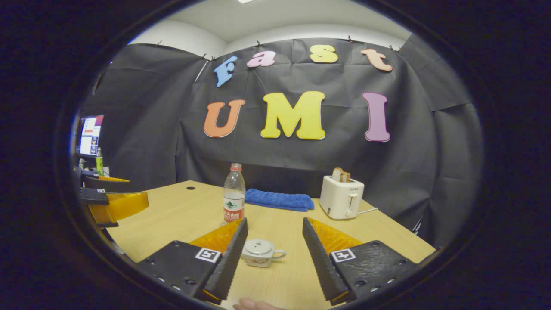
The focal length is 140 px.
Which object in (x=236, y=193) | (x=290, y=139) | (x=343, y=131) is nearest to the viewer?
(x=236, y=193)

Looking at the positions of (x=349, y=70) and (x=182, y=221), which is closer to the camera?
(x=182, y=221)

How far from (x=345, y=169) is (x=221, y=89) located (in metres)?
1.066

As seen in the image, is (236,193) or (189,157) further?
(189,157)

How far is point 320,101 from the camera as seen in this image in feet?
2.220

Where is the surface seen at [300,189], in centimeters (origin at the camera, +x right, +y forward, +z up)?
(15.3, 79.0, -13.5)

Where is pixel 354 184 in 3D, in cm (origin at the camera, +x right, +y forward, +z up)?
(30.8, 47.3, -7.0)

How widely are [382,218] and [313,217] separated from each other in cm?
33.2

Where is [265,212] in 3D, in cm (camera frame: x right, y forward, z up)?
(-3.3, 56.5, -21.1)

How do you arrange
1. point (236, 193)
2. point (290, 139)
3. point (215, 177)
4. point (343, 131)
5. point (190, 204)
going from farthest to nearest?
1. point (215, 177)
2. point (290, 139)
3. point (343, 131)
4. point (190, 204)
5. point (236, 193)

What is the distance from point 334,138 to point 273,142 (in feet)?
1.087

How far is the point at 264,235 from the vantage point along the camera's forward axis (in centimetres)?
38.8

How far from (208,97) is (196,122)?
249mm

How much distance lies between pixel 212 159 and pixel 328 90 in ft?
2.846

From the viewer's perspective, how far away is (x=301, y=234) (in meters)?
0.403

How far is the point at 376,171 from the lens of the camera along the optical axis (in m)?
0.622

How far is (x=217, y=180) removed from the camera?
891 millimetres

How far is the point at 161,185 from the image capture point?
0.811 meters

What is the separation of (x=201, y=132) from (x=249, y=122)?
36.7cm

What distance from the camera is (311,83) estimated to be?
0.688 m

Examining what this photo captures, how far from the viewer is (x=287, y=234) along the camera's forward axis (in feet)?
1.314

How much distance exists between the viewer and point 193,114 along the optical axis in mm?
877
